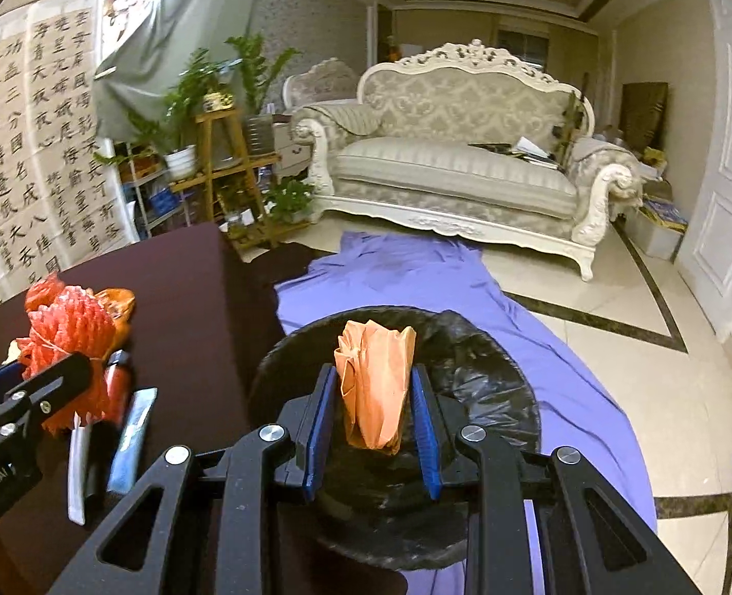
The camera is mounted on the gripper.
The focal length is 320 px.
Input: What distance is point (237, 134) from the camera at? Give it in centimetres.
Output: 123.8
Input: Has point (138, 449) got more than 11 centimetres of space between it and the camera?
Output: Yep.
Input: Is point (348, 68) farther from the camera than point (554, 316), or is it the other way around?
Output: point (348, 68)
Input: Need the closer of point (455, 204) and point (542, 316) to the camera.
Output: point (542, 316)
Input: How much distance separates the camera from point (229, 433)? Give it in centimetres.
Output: 16.8
